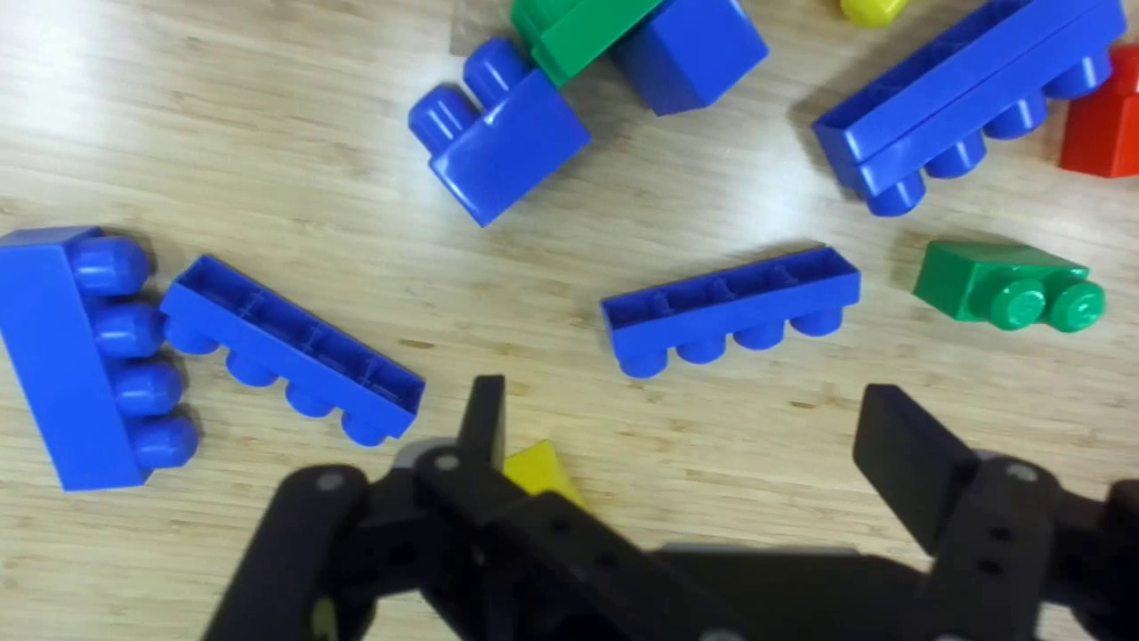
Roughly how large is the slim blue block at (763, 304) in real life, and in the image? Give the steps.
Physical size ~ 12.7 cm
Endpoints: (611, 342), (860, 281)
Size in pixels = sqrt((860 - 611)**2 + (342 - 281)**2) = 256 px
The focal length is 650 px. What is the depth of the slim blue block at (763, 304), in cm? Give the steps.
Distance = focal length * physical size / size in pixels = 650 * 12.7 / 256 = 32.2 cm
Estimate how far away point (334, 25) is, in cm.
28.4
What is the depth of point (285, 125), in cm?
29.8
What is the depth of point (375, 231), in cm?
32.3
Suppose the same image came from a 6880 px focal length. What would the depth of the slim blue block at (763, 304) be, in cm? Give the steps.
Distance = focal length * physical size / size in pixels = 6880 * 12.7 / 256 = 341.3 cm
